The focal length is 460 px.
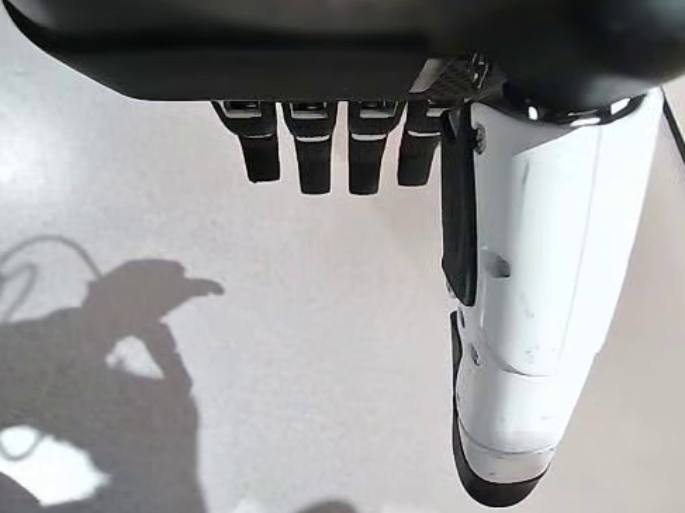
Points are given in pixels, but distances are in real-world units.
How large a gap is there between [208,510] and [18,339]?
268mm

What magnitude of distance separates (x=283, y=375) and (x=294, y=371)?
0.055 ft

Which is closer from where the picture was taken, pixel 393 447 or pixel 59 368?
pixel 59 368

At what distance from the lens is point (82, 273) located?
509 mm

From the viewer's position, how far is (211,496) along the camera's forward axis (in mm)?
523

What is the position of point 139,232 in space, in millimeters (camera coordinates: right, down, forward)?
(-244, -30, 551)

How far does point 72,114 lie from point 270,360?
0.388m

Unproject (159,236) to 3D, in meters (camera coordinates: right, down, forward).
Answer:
(-0.224, -0.025, 0.561)

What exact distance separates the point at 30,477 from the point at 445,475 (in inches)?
20.28

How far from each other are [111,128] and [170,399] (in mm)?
337

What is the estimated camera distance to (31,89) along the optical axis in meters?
0.528

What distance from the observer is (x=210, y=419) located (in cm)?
54.2

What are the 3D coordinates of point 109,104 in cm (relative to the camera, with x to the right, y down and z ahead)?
(-29.7, -19.4, 56.9)

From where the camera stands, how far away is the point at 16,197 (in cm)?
49.4

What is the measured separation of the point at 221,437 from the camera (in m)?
0.543

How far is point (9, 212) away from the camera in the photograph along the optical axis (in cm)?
48.7

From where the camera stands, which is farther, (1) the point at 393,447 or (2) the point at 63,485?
(1) the point at 393,447

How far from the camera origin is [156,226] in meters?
0.563

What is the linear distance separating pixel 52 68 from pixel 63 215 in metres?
0.193

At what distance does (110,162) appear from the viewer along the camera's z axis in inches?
21.77
